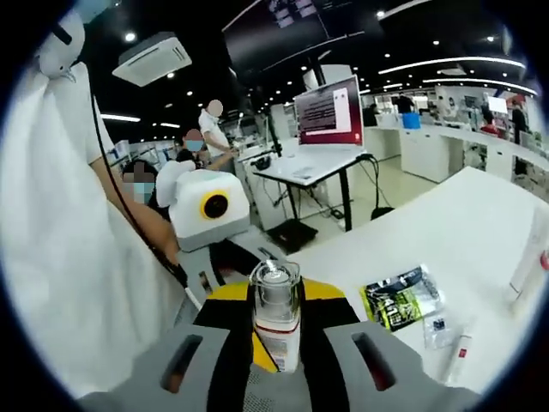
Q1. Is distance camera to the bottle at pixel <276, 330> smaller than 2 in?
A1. No.

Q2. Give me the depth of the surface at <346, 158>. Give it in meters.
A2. About 0.468 m.

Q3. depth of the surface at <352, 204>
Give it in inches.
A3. 82.7 in.

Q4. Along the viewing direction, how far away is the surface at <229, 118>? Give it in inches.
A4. Somewhere near 167.5 in.

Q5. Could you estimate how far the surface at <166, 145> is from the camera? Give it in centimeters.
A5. Roughly 463.5 cm from the viewpoint.

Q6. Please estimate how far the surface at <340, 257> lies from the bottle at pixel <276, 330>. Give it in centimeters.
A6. Roughly 33.5 cm.

